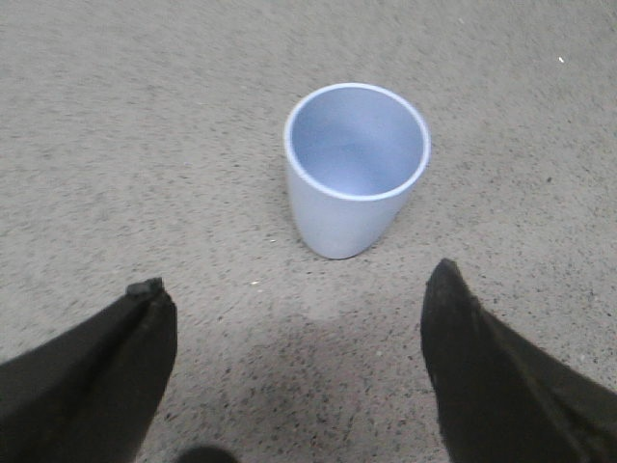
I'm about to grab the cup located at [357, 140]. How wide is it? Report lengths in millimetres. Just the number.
74
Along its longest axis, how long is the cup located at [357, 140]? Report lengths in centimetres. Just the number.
10.7
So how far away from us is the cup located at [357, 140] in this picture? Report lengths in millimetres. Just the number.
301
